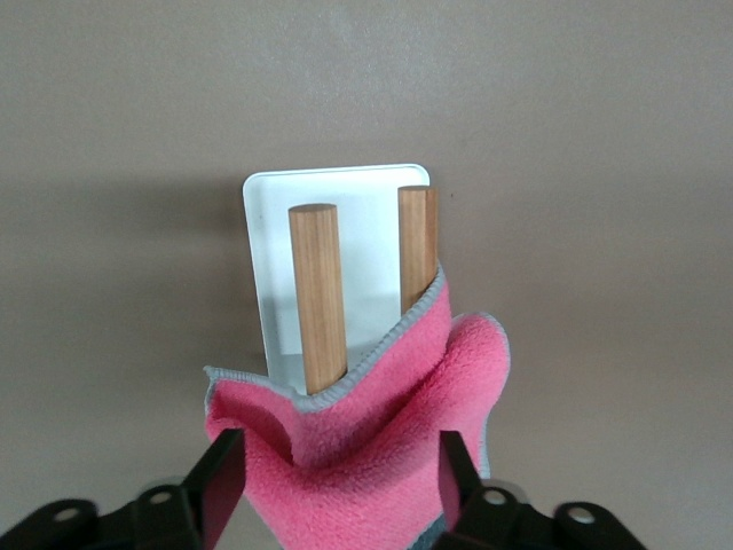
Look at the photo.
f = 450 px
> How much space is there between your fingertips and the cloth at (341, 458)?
0.4 in.
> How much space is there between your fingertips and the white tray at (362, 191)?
5.7 in.
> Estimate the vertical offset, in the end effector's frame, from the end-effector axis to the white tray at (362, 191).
Up by 4.1 in.
